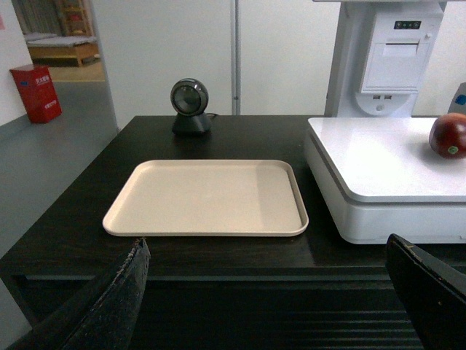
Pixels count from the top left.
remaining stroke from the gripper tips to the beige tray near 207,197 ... 340 millimetres
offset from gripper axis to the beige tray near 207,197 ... Left by 62 millimetres / down by 206 millimetres
